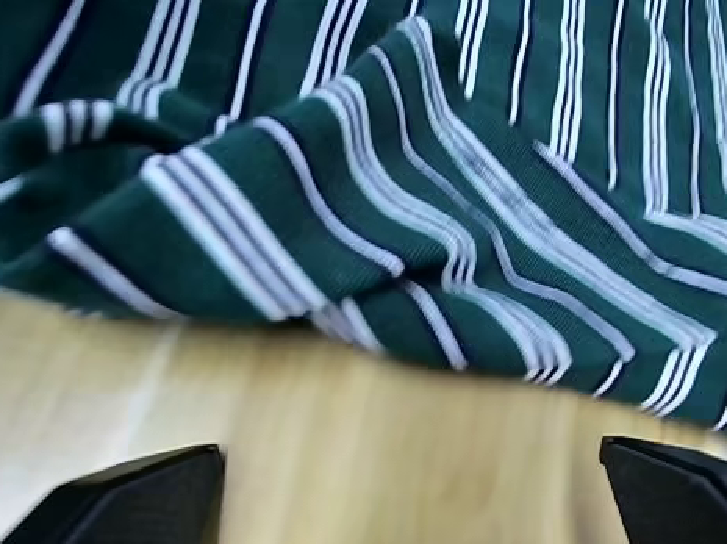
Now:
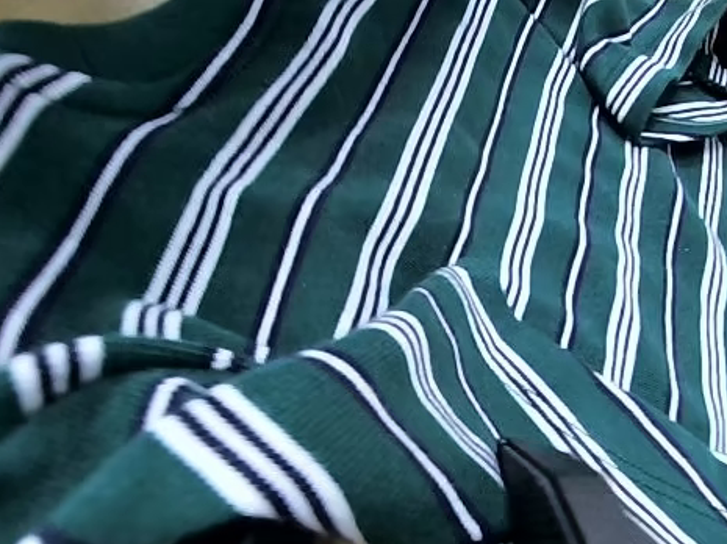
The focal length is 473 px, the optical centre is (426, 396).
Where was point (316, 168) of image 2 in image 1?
out of view
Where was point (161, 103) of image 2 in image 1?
out of view
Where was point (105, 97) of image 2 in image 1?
out of view
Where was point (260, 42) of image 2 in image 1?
out of view
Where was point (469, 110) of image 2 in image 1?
out of view
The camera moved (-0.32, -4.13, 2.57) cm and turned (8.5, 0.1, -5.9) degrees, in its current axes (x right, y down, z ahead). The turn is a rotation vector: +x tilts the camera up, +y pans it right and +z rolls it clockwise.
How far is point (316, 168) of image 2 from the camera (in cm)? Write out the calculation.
Same point in image 1: out of view, so can't triangulate
Depth ≈ 12.0 cm
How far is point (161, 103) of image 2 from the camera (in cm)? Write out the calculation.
Same point in image 1: out of view, so can't triangulate
Depth ≈ 10.4 cm
